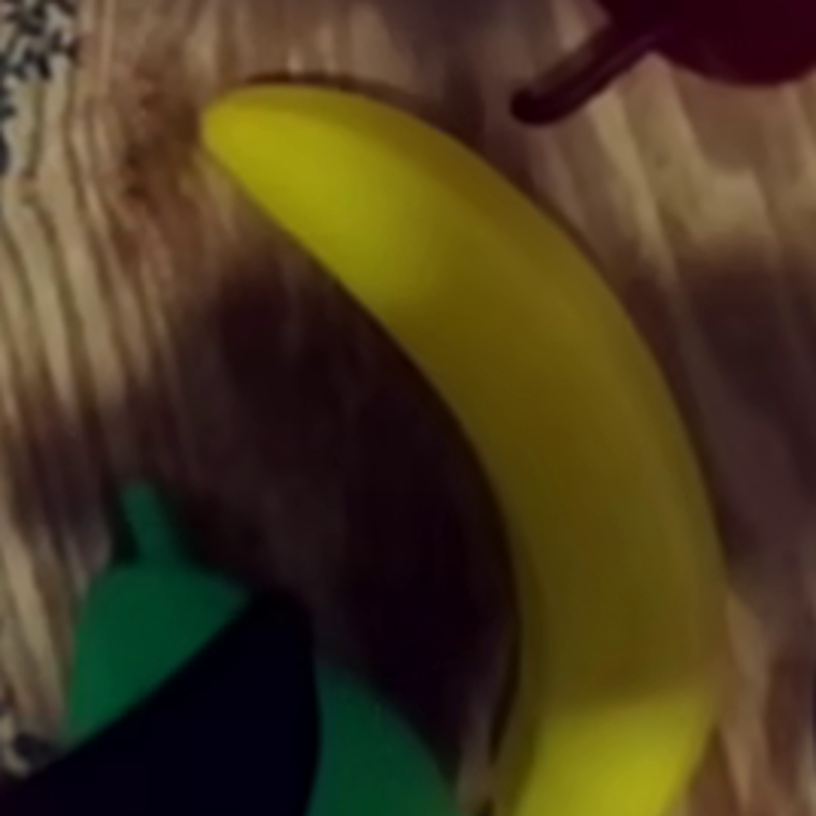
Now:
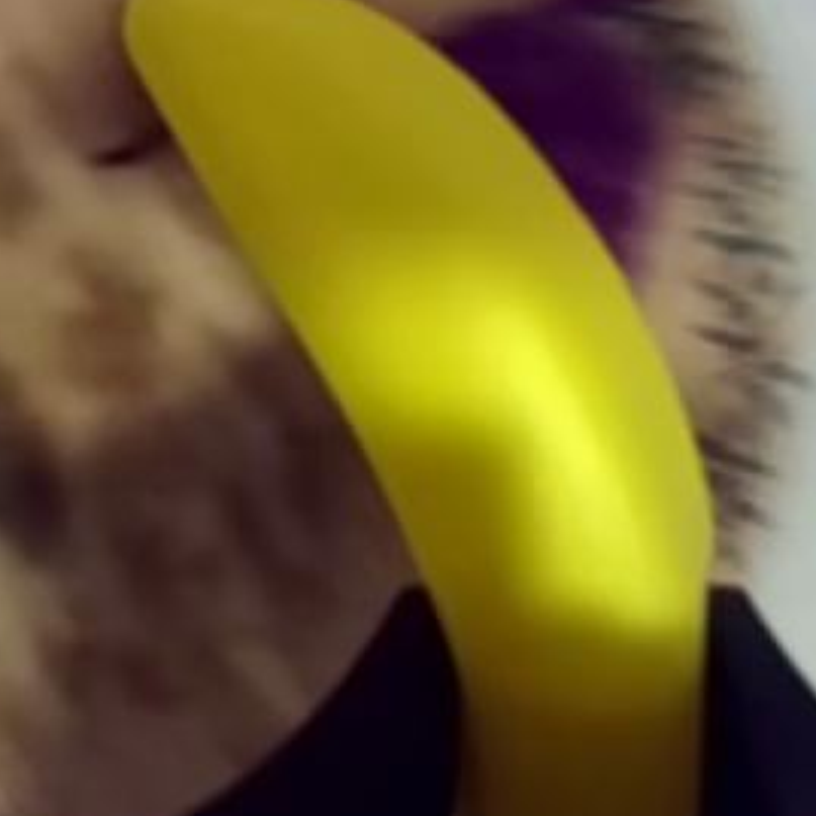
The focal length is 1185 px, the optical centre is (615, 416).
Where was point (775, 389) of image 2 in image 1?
out of view
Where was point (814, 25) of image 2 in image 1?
out of view
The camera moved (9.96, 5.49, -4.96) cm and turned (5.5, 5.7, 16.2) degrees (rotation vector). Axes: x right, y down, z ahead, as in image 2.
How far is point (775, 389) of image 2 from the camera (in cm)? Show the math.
In image 1: out of view, so can't triangulate
Estimated depth ≈ 29.4 cm
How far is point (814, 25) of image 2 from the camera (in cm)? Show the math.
In image 1: out of view, so can't triangulate
Estimated depth ≈ 30.3 cm
